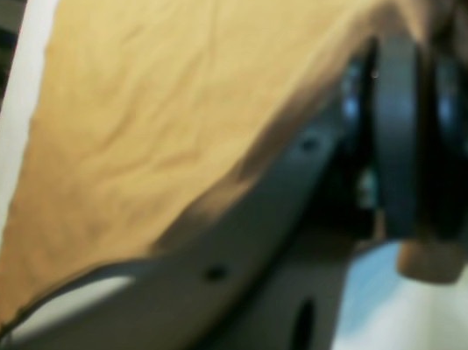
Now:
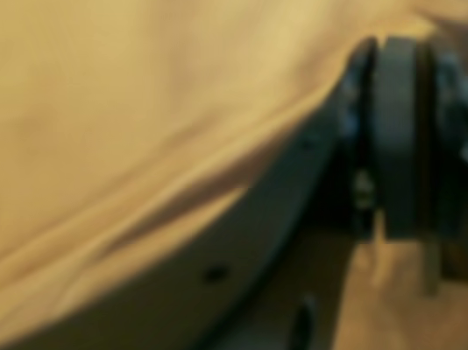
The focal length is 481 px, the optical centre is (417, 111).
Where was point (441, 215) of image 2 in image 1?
on the gripper
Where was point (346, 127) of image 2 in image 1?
on the gripper
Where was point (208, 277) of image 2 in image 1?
on the gripper
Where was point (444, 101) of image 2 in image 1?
on the gripper
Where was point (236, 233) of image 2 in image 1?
on the gripper
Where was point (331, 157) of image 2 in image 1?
on the gripper
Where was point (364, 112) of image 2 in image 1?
on the gripper
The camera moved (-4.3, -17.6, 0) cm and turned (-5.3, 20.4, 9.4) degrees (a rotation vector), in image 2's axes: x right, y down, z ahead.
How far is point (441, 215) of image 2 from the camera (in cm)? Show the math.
Same point in image 1: it moves with the camera, so can't triangulate
Depth ≈ 9.8 cm
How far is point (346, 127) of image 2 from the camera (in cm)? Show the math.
Same point in image 1: it moves with the camera, so can't triangulate
Depth ≈ 9.1 cm
